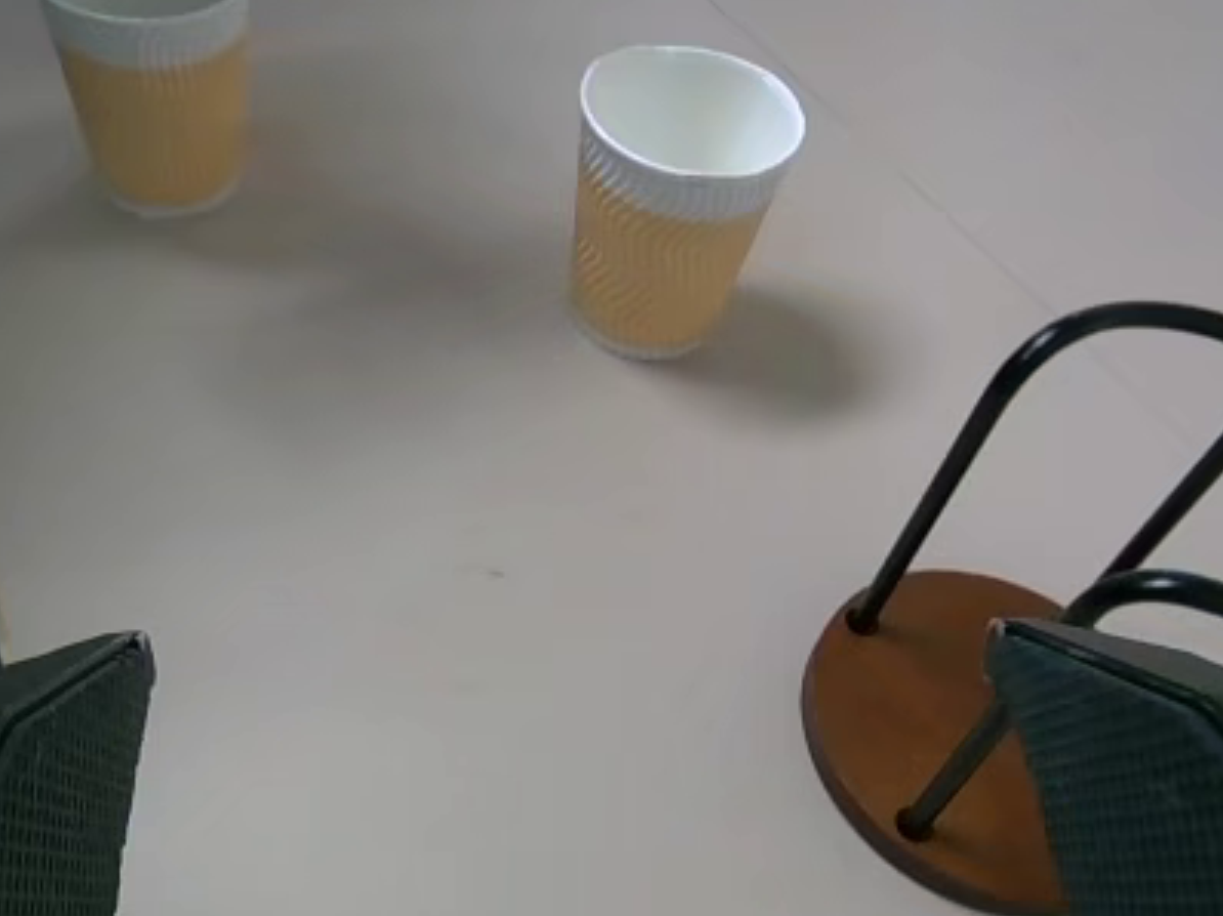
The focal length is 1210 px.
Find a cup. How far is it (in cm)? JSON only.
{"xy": [130, 47], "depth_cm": 38.9}
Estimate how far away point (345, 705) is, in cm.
32.7
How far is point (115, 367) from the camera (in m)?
0.40
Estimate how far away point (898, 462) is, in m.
0.40
